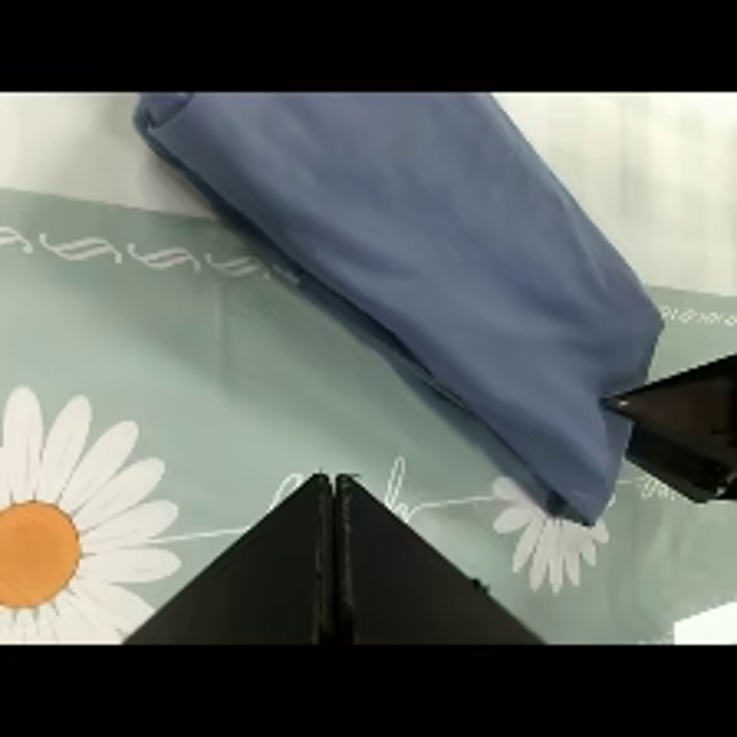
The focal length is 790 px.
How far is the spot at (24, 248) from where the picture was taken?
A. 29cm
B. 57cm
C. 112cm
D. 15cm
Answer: A
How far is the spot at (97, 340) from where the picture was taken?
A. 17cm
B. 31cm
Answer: B
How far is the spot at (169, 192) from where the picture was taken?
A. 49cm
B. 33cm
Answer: B
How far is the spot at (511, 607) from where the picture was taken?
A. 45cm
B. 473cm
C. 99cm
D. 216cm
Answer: A
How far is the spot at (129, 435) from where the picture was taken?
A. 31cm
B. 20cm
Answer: A
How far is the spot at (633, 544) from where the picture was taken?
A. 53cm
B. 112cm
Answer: A
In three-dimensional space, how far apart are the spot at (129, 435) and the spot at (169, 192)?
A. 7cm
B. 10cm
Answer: B
